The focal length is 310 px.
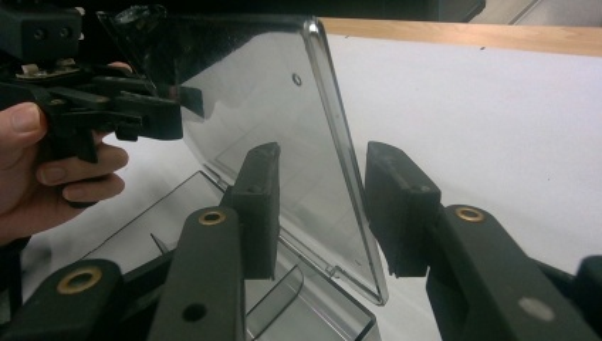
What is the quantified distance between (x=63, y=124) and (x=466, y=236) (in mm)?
210

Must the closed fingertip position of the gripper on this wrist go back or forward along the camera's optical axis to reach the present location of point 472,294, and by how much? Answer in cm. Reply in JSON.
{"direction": "back", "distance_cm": 5.7}

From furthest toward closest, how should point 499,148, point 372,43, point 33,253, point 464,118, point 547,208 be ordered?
point 372,43 → point 33,253 → point 464,118 → point 499,148 → point 547,208

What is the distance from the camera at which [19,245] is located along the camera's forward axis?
26.6 cm

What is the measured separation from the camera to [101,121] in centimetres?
18.5

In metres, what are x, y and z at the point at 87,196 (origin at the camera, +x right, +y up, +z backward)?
(-0.176, -0.022, -0.253)

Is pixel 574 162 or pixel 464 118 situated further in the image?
pixel 464 118

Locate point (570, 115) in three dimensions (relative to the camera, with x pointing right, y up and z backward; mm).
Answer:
(213, 43, -242)

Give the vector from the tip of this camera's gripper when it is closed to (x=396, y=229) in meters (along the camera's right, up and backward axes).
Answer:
(0.016, -0.009, 0.033)

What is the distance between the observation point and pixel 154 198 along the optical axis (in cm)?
31.7

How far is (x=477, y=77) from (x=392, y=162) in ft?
0.932

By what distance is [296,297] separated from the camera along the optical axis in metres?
0.197

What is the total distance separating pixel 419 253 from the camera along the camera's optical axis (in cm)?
8.0

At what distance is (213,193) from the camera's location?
0.261m

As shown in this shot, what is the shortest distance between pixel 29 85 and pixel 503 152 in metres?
0.327

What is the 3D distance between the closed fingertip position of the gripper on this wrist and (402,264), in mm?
40

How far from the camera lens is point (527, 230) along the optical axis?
0.188m

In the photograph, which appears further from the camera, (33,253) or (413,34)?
(413,34)

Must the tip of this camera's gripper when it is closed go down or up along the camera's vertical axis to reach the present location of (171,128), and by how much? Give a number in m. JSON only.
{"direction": "up", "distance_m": 0.032}

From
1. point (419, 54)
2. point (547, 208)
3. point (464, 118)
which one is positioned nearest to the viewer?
point (547, 208)

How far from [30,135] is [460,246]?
0.227 m

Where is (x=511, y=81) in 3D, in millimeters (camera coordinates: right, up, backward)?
(200, 84, -290)

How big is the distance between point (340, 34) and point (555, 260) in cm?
45.7

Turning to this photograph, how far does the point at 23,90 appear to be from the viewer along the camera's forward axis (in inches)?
7.17

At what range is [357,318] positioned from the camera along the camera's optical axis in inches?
6.98

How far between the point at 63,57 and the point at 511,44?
457mm

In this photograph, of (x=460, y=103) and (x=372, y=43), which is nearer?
(x=460, y=103)
